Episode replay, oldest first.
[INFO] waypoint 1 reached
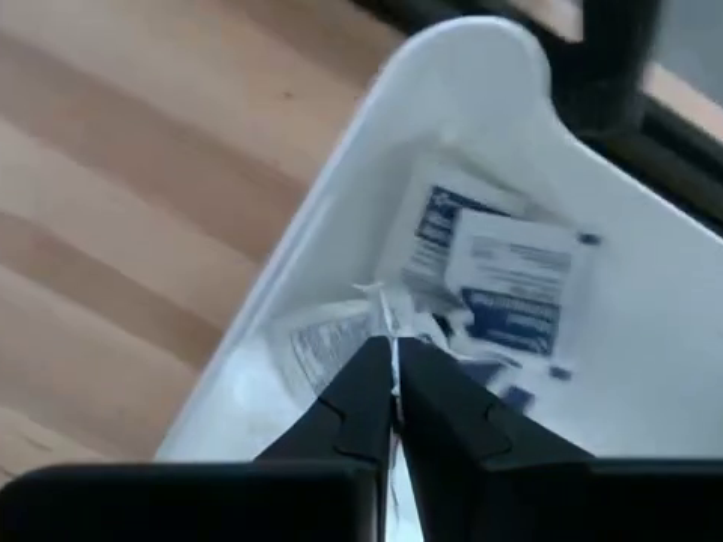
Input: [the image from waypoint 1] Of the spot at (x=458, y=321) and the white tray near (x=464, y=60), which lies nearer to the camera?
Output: Weighing the spot at (x=458, y=321) against the white tray near (x=464, y=60) for camera distance, the nearer is the white tray near (x=464, y=60).
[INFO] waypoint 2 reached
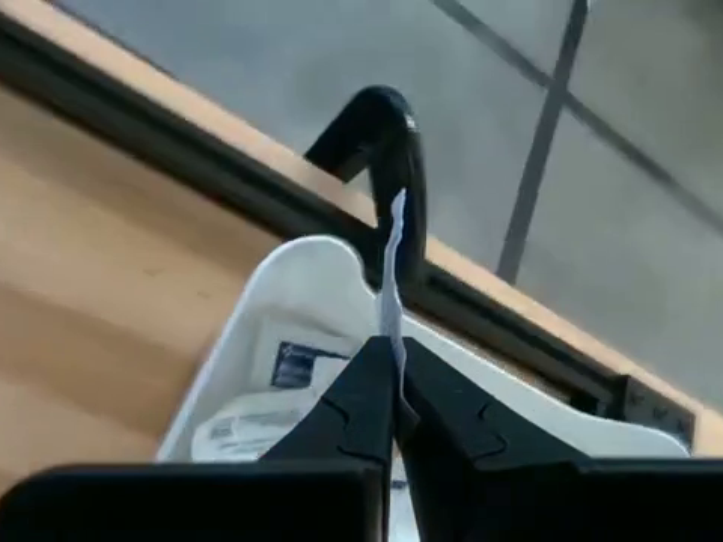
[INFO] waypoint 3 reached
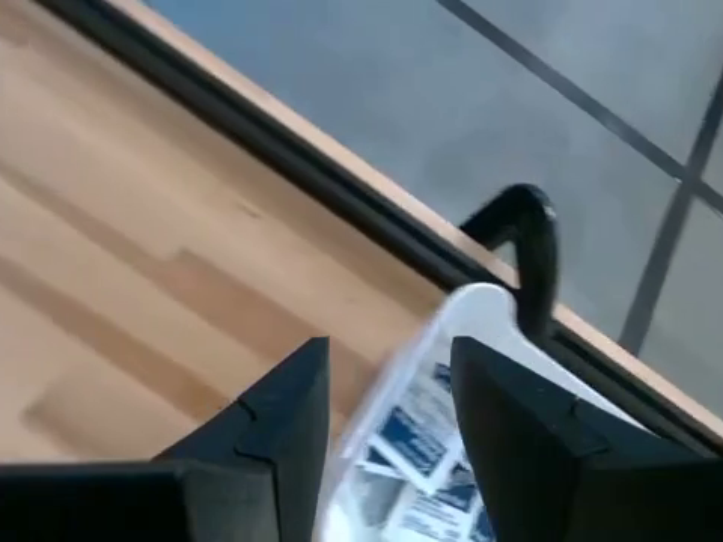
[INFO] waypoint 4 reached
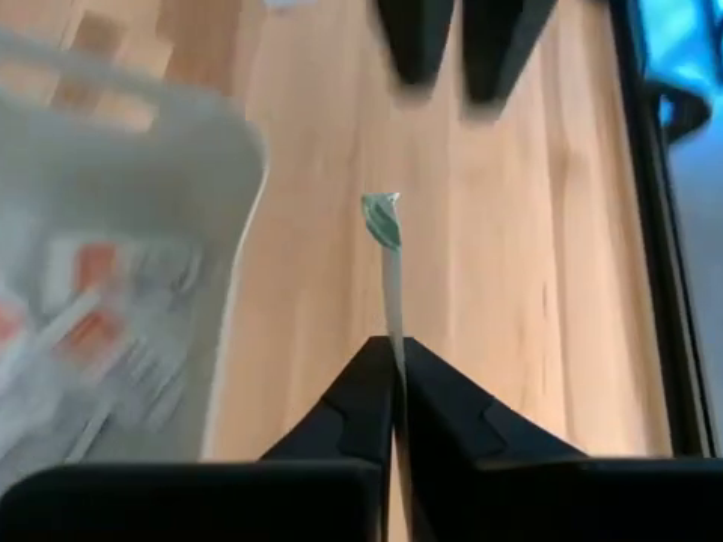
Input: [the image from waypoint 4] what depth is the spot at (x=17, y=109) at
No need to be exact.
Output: The depth of the spot at (x=17, y=109) is 173 mm.
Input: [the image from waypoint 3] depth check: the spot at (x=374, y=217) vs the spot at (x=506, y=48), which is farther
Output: Ranking the spot at (x=374, y=217) and the spot at (x=506, y=48) by depth, the farther comes out as the spot at (x=506, y=48).
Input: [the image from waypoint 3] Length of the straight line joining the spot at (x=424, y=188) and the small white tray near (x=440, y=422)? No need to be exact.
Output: Going straight from the spot at (x=424, y=188) to the small white tray near (x=440, y=422) covers 1193 mm.
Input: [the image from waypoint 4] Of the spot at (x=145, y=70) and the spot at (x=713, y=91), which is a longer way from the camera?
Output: Between the spot at (x=145, y=70) and the spot at (x=713, y=91), the one lying at greater depth is the spot at (x=713, y=91).
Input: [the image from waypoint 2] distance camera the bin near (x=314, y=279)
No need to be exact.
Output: The camera sees the bin near (x=314, y=279) at a depth of 165 mm.
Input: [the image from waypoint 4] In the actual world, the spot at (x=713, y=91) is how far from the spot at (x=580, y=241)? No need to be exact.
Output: From the spot at (x=713, y=91) to the spot at (x=580, y=241) it is 2724 mm.
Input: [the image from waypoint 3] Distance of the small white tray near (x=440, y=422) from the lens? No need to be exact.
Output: From where the picture was taken, the small white tray near (x=440, y=422) is about 258 mm away.
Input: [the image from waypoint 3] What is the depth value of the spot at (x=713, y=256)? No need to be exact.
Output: From where the picture was taken, the spot at (x=713, y=256) is about 1676 mm away.
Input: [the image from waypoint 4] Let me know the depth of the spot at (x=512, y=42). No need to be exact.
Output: The distance between the camera and the spot at (x=512, y=42) comes out to 117 mm.
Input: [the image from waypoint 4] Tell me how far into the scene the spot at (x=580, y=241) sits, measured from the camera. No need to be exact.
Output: Seen from the camera, the spot at (x=580, y=241) lies at a depth of 355 mm.
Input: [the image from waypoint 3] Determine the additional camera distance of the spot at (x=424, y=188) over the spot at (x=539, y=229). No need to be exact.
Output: The spot at (x=424, y=188) is farther from the camera than the spot at (x=539, y=229) by 1113 mm.
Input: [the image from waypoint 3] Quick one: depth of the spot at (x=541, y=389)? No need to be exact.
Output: The z-distance from the camera to the spot at (x=541, y=389) is 78 mm.
